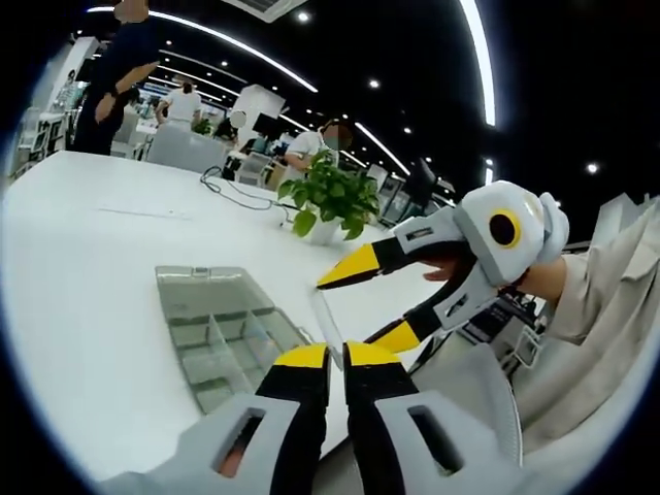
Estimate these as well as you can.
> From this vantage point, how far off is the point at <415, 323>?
0.136 m
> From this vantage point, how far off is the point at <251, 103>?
4.332 m
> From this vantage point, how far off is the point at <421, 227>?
0.166 m
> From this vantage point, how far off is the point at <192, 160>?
0.892 m
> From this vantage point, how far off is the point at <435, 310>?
0.140 m
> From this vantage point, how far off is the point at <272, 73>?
3.761 m
